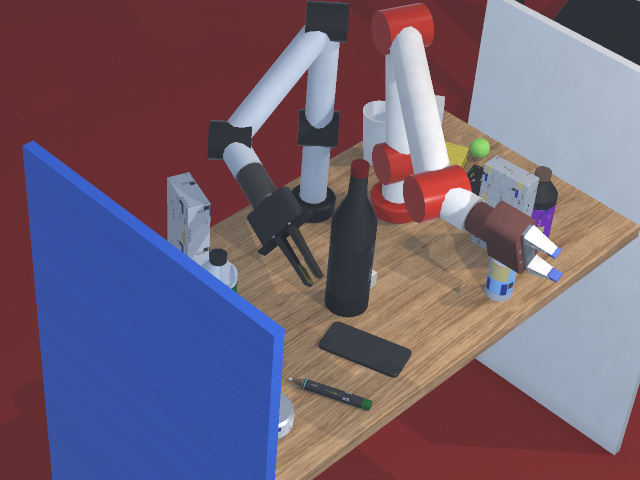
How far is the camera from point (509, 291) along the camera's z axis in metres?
2.508

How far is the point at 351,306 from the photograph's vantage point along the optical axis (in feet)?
8.027

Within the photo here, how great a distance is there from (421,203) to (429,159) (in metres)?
0.084

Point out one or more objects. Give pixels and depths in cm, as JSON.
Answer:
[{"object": "ball", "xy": [479, 148], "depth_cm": 280.2}, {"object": "box", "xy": [188, 217], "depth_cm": 238.9}]

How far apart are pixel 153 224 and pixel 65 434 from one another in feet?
4.328

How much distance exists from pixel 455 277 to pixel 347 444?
44.4cm

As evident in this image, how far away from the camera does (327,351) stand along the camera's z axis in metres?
2.394

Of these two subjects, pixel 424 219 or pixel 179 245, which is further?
pixel 179 245

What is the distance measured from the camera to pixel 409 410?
335.4 centimetres

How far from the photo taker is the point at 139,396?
2.262m

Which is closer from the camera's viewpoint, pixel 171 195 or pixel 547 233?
pixel 171 195

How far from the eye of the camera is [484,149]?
2.803 meters

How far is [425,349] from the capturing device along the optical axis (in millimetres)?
2415

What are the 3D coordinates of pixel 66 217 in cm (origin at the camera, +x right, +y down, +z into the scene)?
(-38.3, -3.4, 217.2)

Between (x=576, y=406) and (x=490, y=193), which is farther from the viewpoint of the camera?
(x=576, y=406)

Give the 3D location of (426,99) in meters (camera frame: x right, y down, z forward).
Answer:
(0.175, -0.230, 2.359)

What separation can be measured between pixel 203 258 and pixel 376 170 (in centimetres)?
38.1

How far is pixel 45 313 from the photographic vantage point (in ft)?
7.799
